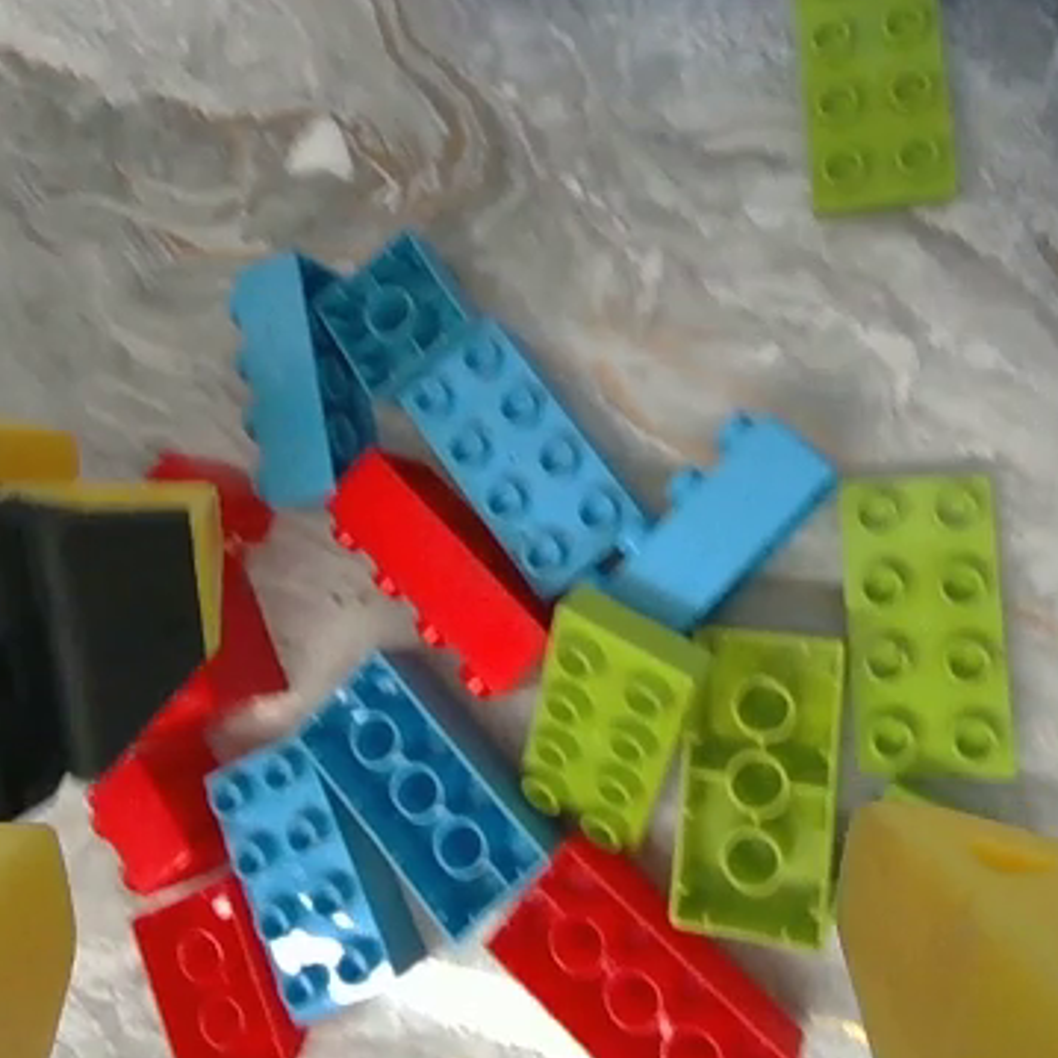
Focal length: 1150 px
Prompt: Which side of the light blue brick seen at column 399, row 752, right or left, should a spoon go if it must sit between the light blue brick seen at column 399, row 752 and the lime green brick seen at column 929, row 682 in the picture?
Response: right

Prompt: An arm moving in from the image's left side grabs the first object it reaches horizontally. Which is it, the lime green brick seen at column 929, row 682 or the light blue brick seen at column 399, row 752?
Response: the light blue brick

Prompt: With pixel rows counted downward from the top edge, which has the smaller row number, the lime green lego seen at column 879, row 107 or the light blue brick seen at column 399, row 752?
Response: the lime green lego

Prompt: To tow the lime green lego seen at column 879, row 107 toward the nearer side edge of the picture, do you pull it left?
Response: no

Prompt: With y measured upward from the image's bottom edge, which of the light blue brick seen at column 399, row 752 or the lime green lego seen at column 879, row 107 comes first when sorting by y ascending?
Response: the light blue brick

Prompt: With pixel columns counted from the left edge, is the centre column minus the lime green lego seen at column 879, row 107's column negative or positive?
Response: negative

